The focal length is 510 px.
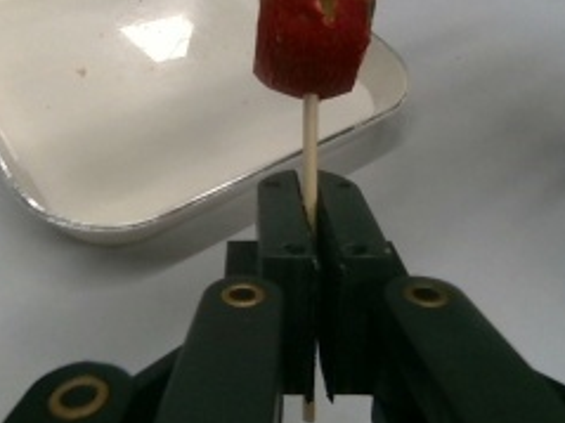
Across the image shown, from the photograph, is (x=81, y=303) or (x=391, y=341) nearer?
(x=391, y=341)

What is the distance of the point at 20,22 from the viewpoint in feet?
0.634

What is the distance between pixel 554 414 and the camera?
1.91 inches

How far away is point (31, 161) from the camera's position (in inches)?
6.13

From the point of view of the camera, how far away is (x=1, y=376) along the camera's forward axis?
0.120m

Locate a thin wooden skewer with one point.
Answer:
[306,145]

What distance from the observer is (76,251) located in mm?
144

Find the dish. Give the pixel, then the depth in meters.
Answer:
(43,55), 0.185 meters

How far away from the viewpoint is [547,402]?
5.0 centimetres

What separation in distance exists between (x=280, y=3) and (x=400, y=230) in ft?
0.379

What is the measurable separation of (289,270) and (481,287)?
0.117 metres

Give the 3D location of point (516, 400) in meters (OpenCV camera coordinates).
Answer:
(0.022, 0.018, 0.050)

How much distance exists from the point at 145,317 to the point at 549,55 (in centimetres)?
24.5

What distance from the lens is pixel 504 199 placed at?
19.5 centimetres

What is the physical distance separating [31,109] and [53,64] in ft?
0.081

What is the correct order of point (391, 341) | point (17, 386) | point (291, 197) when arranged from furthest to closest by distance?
1. point (17, 386)
2. point (291, 197)
3. point (391, 341)

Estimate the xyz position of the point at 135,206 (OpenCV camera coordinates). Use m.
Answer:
(-0.045, -0.001, 0.154)

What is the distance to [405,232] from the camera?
175mm

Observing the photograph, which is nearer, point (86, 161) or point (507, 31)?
point (86, 161)
